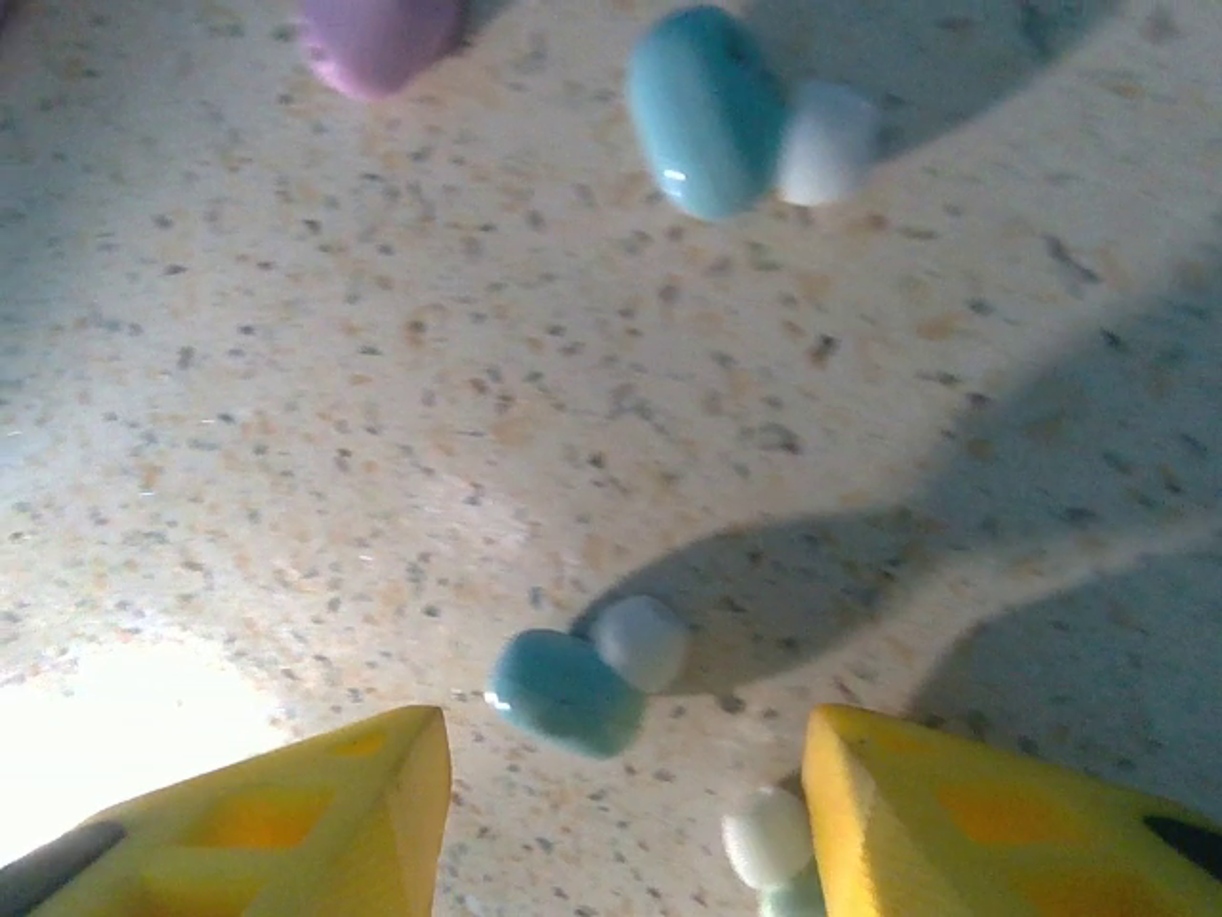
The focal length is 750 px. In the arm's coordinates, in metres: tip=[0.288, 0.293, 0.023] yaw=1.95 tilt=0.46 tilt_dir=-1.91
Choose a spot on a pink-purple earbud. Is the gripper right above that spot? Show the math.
Pink-purple earbud: at (379, 35)
Going straight down, the gripper lands at: (632, 733)
Error right in the picture ~ -0.029 m
Error up in the picture ~ 0.086 m
Picture right, in the arm's axes = (cos(yaw), sin(yaw)) = (cos(1.95), sin(1.95)) = (-0.370, 0.929)
Picture up, in the arm's axes = (-sin(yaw), cos(yaw)) = (-0.929, -0.370)
Move = error right * picture right + error up * picture up = -0.029 * (-0.370, 0.929) + 0.086 * (-0.929, -0.370) = (-0.069, -0.059) m
New position = tip + move = (0.288, 0.293) + (-0.069, -0.059) = (0.219, 0.234) m
Length of the move = sqrt((-0.069)**2 + (-0.059)**2) = 0.091 m
Lined up (within 0.02 m)? 0.091 >= 0.02, so no
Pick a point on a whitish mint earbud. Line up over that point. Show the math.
Whitish mint earbud: at (770, 837)
Going straight down, the gripper lands at: (632, 733)
Error right in the picture ~ 0.016 m
Error up in the picture ~ -0.018 m
Picture right, in the arm's axes = (cos(yaw), sin(yaw)) = (cos(1.95), sin(1.95)) = (-0.370, 0.929)
Picture up, in the arm's axes = (-sin(yaw), cos(yaw)) = (-0.929, -0.370)
Move = error right * picture right + error up * picture up = 0.016 * (-0.370, 0.929) + (-0.018) * (-0.929, -0.370) = (0.011, 0.022) m
New position = tip + move = (0.288, 0.293) + (0.011, 0.022) = (0.299, 0.315) m
Length of the move = sqrt(0.011**2 + 0.022**2) = 0.025 m
Already lined up (within 0.02 m)? 0.025 >= 0.02, so no
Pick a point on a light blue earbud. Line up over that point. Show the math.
Light blue earbud: at (569, 692)
Going straight down, the gripper lands at: (632, 733)
Error right in the picture ~ -0.008 m
Error up in the picture ~ 0.005 m
Picture right, in the arm's axes = (cos(yaw), sin(yaw)) = (cos(1.95), sin(1.95)) = (-0.370, 0.929)
Picture up, in the arm's axes = (-sin(yaw), cos(yaw)) = (-0.929, -0.370)
Move = error right * picture right + error up * picture up = -0.008 * (-0.370, 0.929) + 0.005 * (-0.929, -0.370) = (-0.002, -0.009) m
New position = tip + move = (0.288, 0.293) + (-0.002, -0.009) = (0.286, 0.284) m
Length of the move = sqrt((-0.002)**2 + (-0.009)**2) = 0.009 m
Already lined up (within 0.02 m)? 0.009 < 0.02, so yes
